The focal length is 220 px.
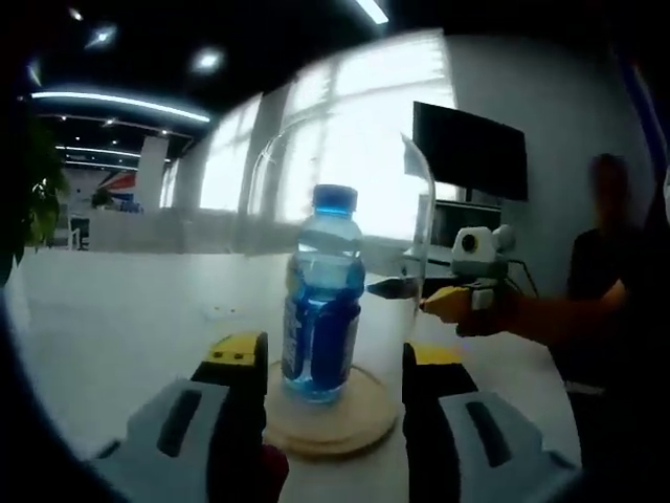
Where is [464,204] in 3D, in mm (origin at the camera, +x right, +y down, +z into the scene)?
(583, -180, 918)

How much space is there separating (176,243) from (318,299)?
95.4cm

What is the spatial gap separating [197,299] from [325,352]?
0.384m

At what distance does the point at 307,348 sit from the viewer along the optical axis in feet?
0.555

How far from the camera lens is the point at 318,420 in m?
0.153

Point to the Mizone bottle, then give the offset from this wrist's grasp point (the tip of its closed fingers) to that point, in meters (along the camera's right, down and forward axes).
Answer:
(322, 297), offset (-0.011, -0.010, 0.040)

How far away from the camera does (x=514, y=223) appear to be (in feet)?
3.167

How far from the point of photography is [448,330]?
1.367ft

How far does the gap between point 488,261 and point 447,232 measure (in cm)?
79.4

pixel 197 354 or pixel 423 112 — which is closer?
pixel 197 354

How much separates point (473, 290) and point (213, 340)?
364 millimetres

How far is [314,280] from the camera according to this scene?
16.5 cm

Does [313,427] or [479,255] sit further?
[479,255]

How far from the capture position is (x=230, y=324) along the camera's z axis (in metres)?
0.339

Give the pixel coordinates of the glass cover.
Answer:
(340, 236)

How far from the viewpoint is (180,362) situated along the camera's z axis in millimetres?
196

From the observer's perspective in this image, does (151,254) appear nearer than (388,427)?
No

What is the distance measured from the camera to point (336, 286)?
16.5cm

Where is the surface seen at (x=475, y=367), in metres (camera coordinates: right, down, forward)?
(0.217, 0.198, 0.265)
